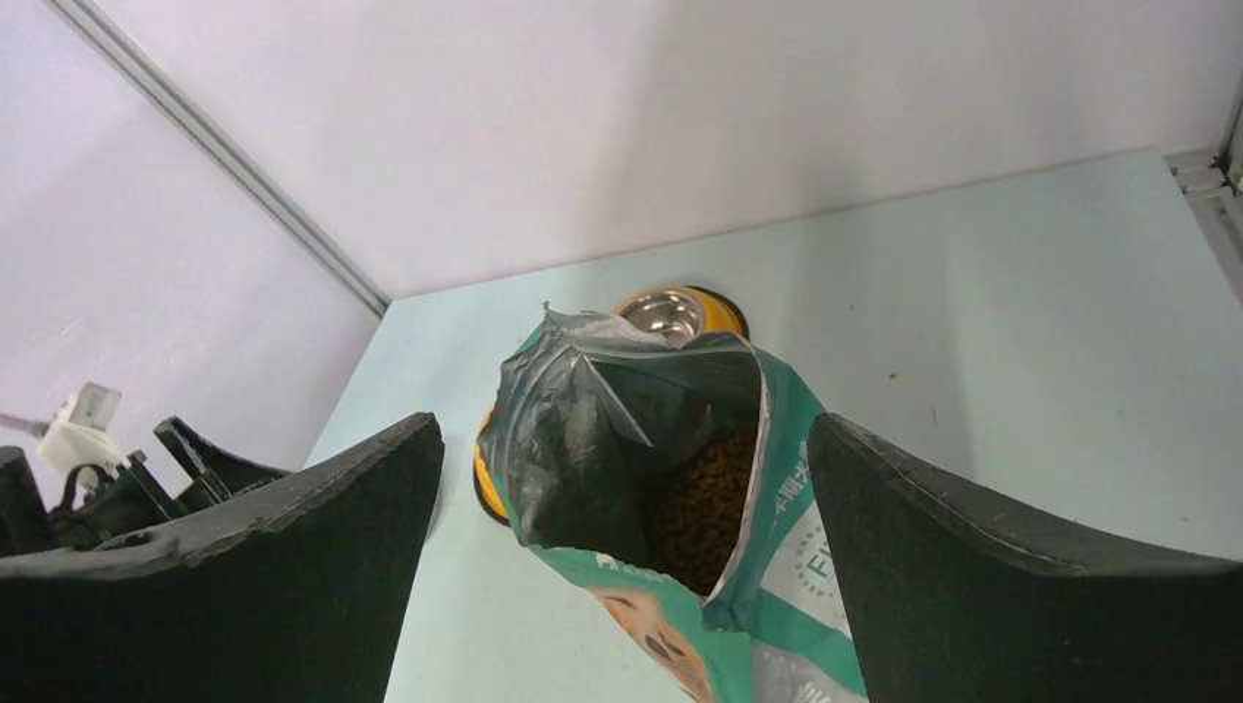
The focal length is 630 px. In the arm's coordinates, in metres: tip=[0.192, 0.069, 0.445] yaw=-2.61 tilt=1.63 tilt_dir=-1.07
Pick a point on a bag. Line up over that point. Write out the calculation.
Bag: pixel (623, 409)
Going straight down, the gripper lands at: (798, 647)
Error right in the image ≈ -0.055 m
Error up in the image ≈ 0.104 m
Image right, in the arm's axes = (cos(yaw), sin(yaw)) = (cos(-2.61), sin(-2.61)) = (-0.862, -0.507)
Image up, in the arm's axes = (-sin(yaw), cos(yaw)) = (0.507, -0.862)
Move = error right × image right + error up × image up = -0.055 × (-0.862, -0.507) + 0.104 × (0.507, -0.862) = (0.100, -0.062) m
Target = tip + move = (0.192, 0.069) + (0.100, -0.062) = (0.292, 0.007) m
Distance to move = √(0.100² + (-0.062)²) = 0.118 m
Already lined up (within 0.02 m)? 0.118 ≥ 0.02, so no
